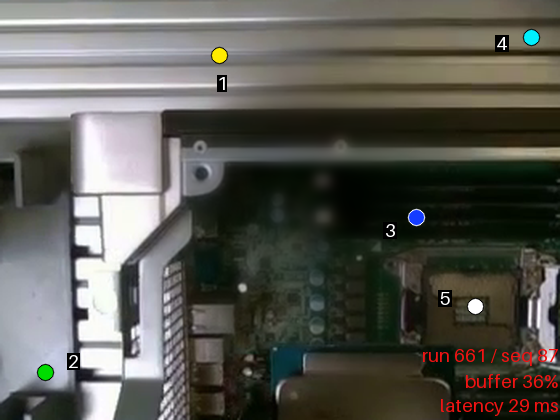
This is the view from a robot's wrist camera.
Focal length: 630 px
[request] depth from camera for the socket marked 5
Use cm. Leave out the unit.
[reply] 36.7
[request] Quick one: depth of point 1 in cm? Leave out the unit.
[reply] 39.6
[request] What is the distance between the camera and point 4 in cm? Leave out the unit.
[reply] 38.7
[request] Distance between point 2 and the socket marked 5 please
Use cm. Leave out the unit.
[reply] 26.9
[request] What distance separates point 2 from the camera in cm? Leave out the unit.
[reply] 40.0
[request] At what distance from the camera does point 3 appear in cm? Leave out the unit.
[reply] 37.0
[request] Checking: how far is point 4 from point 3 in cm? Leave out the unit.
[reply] 13.6
